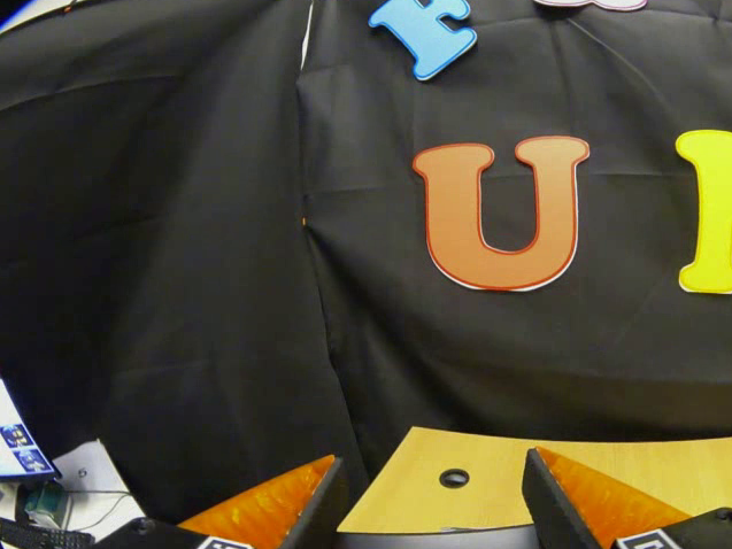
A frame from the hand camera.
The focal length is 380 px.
(1) How far does the spot at 611,394 sit from the spot at 522,396? Report lengths in m.
Solution: about 0.167 metres
(2) I'm trying to figure out how much farther back the spot at 471,48 is than the spot at 622,496. Any idea? Report lengths in m.
Solution: about 0.458 metres
(3) What depth would a depth sensor at the camera report for the spot at 611,394? Report lengths in m.
Solution: about 0.484 metres
(4) Please tell me the depth of the spot at 585,296 as seen from the camera. Report lengths in m.
Solution: about 0.499 metres
(5) The spot at 271,532 is it farther from camera than the spot at 522,396? True or false?
Solution: false
(6) how far away is the spot at 660,238 from the camera in this shot
Report lengths in m.
Solution: about 0.406 metres
